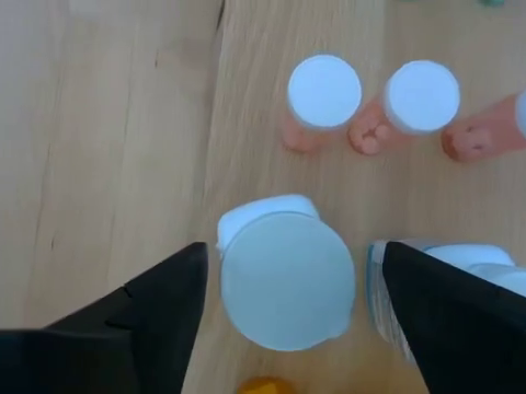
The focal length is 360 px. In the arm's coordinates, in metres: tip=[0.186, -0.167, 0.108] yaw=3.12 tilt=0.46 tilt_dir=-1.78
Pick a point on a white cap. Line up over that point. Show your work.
White cap: at (322, 83)
Spot straight below the gripper: (294, 261)
Error right in the image ≈ 0.014 m
Error up in the image ≈ 0.062 m
Image right, in the arm's axes = (cos(yaw), sin(yaw)) = (cos(3.12), sin(3.12)) = (-1.000, 0.022)
Image up, in the arm's axes = (-sin(yaw), cos(yaw)) = (-0.022, -1.000)
Move = error right × image right + error up × image up = 0.014 × (-1.000, 0.022) + 0.062 × (-0.022, -1.000) = (-0.015, -0.062) m
Goal = tip + move = (0.186, -0.167) + (-0.015, -0.062) = (0.171, -0.229) m
Length of the move = √((-0.015)² + (-0.062)²) = 0.064 m
Lined up before the move (within 0.02 m)? 0.064 ≥ 0.02, so no
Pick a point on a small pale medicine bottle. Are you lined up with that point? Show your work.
Small pale medicine bottle: at (413, 109)
Spot straight below the gripper: (294, 261)
Error right in the image ≈ 0.046 m
Error up in the image ≈ 0.053 m
Image right, in the arm's axes = (cos(yaw), sin(yaw)) = (cos(3.12), sin(3.12)) = (-1.000, 0.022)
Image up, in the arm's axes = (-sin(yaw), cos(yaw)) = (-0.022, -1.000)
Move = error right × image right + error up × image up = 0.046 × (-1.000, 0.022) + 0.053 × (-0.022, -1.000) = (-0.047, -0.052) m
Goal = tip + move = (0.186, -0.167) + (-0.047, -0.052) = (0.139, -0.219) m
Length of the move = √((-0.047)² + (-0.052)²) = 0.070 m
Lined up (within 0.02 m)? 0.070 ≥ 0.02, so no
